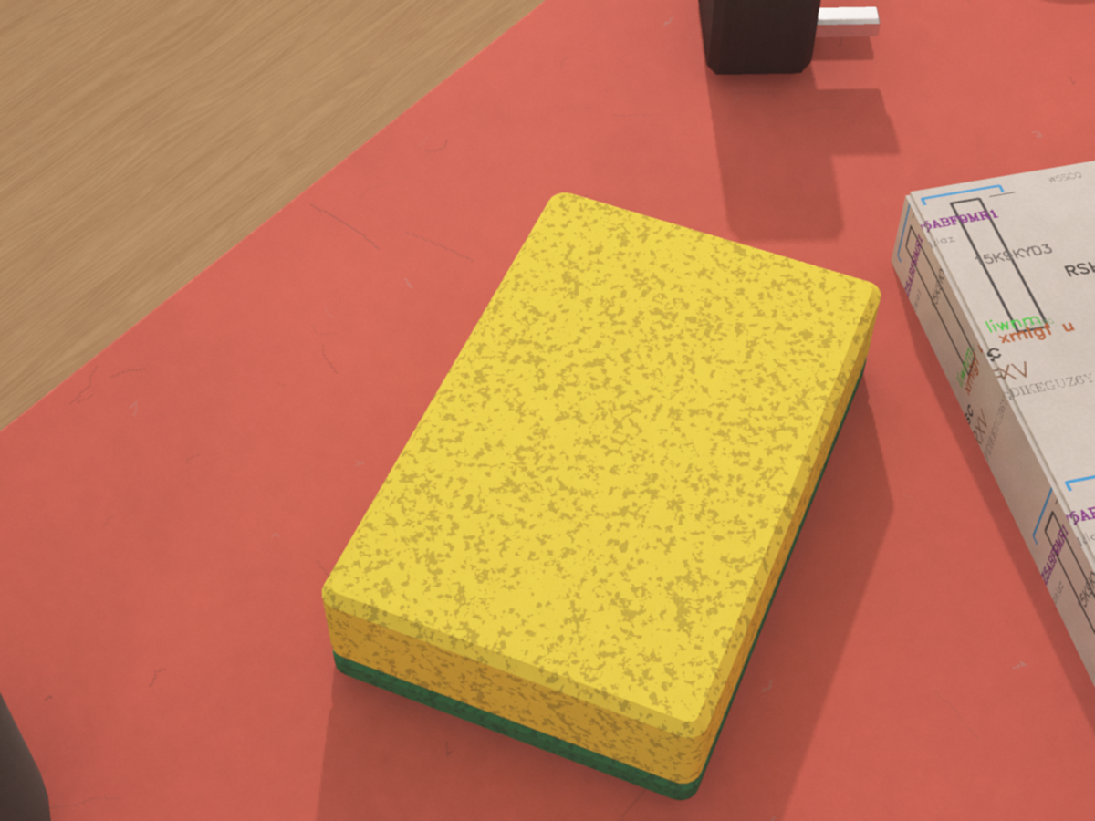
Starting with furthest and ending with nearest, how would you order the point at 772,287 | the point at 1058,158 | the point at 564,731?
1. the point at 1058,158
2. the point at 772,287
3. the point at 564,731

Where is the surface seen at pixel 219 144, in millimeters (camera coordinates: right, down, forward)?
(-325, -264, 1737)

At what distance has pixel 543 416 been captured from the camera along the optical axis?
343 mm

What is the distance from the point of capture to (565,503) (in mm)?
330

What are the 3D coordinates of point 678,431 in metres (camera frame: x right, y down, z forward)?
(0.025, 0.004, 0.341)

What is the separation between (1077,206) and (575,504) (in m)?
0.140

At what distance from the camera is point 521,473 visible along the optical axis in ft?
1.098

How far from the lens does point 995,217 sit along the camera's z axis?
0.384 meters

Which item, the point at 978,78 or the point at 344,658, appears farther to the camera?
the point at 978,78

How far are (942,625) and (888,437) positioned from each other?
0.047 meters

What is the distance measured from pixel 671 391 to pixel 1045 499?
0.251 feet

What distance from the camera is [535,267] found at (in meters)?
0.368

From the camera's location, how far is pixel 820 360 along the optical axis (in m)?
0.352

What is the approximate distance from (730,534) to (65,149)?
1.523 meters

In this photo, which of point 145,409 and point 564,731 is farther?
point 145,409

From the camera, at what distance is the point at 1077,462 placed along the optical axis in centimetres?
34.3

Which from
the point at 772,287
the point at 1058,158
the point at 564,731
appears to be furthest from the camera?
the point at 1058,158

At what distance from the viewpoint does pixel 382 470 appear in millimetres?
369

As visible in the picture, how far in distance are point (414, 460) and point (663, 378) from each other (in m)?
0.053

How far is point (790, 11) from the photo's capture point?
0.424 metres

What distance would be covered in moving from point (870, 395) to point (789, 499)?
5.9cm

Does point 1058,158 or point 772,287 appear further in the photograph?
point 1058,158

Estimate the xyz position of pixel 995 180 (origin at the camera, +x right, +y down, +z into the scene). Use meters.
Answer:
(0.100, -0.051, 0.391)
